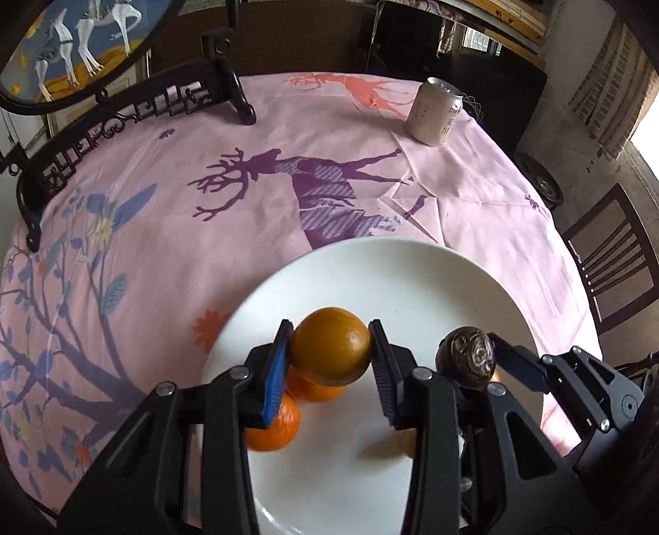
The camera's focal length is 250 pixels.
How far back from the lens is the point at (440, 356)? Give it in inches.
5.1in.
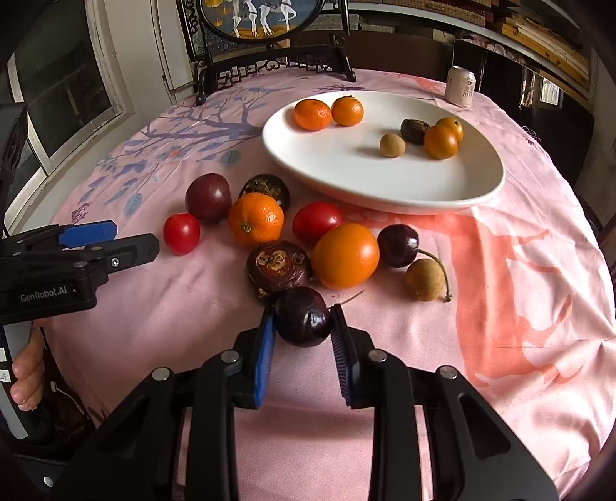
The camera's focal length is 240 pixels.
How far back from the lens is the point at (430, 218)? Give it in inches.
6.7in.
